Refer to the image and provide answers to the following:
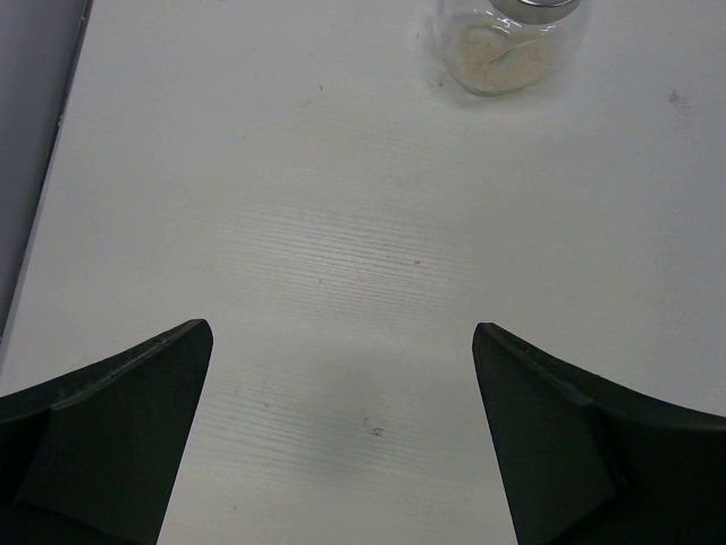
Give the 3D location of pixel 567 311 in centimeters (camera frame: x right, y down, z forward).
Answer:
(16.0, 2.4, 33.7)

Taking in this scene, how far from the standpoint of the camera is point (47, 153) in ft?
1.200

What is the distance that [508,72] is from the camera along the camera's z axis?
31.4 cm

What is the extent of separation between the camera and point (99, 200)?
0.340 meters

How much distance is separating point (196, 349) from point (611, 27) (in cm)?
40.8

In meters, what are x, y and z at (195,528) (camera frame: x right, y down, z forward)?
(-0.119, 0.181, 0.320)

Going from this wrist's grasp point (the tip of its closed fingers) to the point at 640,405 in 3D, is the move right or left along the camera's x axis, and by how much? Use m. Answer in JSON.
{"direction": "right", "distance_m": 0.056}

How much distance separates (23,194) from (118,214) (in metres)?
0.090

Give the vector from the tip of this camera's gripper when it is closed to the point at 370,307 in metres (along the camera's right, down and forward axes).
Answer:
(0.015, 0.003, 0.186)

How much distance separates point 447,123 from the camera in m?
0.348

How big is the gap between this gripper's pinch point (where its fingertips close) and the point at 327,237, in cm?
19.7

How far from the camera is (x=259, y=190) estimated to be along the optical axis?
34.2 centimetres

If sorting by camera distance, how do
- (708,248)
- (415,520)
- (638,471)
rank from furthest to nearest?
1. (708,248)
2. (415,520)
3. (638,471)

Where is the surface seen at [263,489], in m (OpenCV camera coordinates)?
(-0.069, 0.153, 0.323)

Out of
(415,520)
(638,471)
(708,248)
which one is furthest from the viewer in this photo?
(708,248)

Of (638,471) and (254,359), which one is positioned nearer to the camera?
(638,471)

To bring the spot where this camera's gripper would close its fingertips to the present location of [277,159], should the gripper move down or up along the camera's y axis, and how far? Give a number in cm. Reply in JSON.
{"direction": "up", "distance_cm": 11.1}

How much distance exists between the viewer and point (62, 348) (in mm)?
330

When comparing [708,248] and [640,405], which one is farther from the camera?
[708,248]

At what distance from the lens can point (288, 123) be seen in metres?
0.347

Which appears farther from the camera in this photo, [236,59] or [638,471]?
[236,59]

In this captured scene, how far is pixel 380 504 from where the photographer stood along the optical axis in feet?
1.058

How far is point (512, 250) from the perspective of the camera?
1.116ft

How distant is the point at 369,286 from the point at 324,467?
0.449 feet

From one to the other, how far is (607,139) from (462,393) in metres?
0.231

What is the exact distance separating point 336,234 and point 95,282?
7.35 inches

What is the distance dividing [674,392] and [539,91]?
0.837 feet
